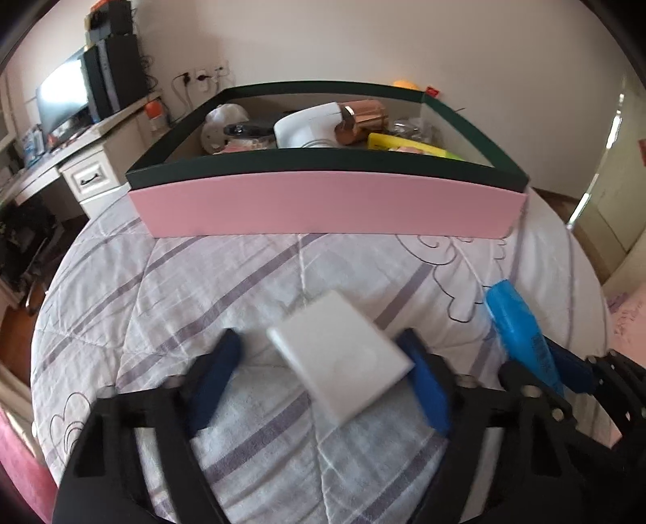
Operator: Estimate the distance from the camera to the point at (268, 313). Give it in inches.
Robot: 4.9in
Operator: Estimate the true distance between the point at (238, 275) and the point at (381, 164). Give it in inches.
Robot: 4.0in
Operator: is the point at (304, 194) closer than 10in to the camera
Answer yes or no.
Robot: yes
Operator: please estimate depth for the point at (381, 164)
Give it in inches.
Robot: 4.8in
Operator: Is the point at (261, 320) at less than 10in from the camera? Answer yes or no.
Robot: yes
